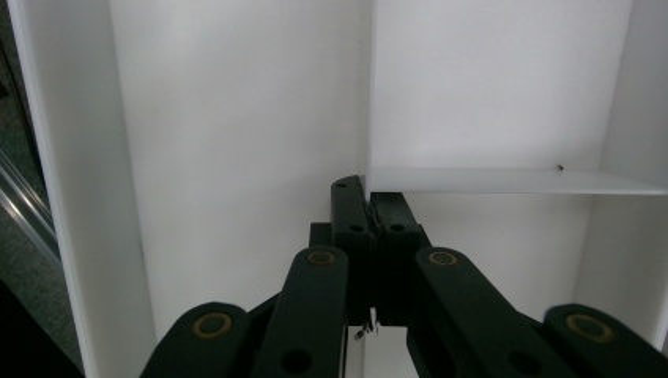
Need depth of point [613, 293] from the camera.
16.5 cm from the camera.
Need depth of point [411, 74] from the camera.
16.0 cm from the camera.
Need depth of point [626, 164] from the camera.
15.4 cm from the camera.
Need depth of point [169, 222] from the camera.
18.0 cm from the camera.
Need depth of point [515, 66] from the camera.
15.8 cm from the camera.
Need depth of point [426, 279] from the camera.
6.9 cm from the camera.
